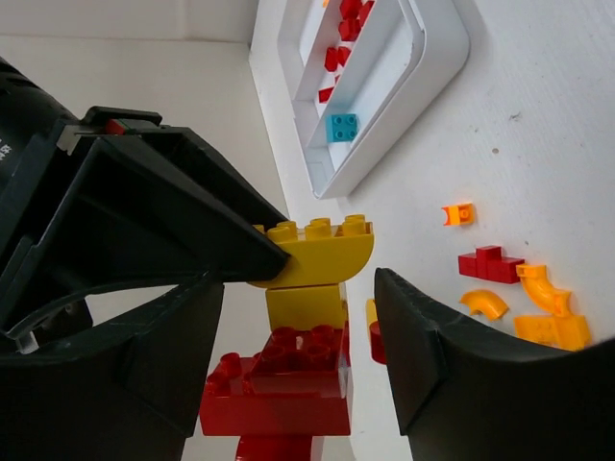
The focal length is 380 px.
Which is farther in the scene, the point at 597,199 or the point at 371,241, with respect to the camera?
the point at 597,199

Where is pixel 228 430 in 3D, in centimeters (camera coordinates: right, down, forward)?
(-3.4, 8.0, 15.4)

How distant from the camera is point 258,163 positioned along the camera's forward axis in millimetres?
773

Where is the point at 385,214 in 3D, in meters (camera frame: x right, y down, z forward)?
(0.085, -0.024, 0.424)

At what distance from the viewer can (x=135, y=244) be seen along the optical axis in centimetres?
14.9

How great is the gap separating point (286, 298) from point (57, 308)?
0.094 metres

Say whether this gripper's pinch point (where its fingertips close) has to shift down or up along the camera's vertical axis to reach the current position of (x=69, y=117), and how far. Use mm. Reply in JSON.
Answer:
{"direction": "up", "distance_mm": 68}

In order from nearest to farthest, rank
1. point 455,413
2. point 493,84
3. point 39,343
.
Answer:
1. point 455,413
2. point 39,343
3. point 493,84

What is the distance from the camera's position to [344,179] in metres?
0.441

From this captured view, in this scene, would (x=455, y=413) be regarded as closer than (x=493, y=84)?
Yes

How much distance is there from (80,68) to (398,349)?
2.776ft

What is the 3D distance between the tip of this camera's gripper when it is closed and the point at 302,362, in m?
0.033

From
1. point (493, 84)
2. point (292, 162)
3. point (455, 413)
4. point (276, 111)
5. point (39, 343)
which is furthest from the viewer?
point (276, 111)

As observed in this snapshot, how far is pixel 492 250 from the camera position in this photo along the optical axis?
28.0 cm

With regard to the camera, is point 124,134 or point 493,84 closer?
point 124,134

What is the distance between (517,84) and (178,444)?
0.914 ft

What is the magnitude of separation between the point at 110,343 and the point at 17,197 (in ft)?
0.326

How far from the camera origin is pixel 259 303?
2.188ft

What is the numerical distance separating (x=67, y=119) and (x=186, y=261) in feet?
0.252

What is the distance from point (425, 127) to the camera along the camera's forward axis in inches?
13.44

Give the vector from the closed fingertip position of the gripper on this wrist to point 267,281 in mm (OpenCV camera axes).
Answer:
(-12, 3, 8)

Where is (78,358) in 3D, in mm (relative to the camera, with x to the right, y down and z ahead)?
(-40, 21, 63)

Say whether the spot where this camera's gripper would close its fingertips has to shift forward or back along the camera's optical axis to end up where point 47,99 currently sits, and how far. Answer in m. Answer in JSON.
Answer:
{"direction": "forward", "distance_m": 0.021}

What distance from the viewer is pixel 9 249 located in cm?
14.6

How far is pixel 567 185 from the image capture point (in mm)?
228

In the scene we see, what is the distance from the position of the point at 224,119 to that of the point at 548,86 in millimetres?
661

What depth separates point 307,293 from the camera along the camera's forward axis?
156 mm
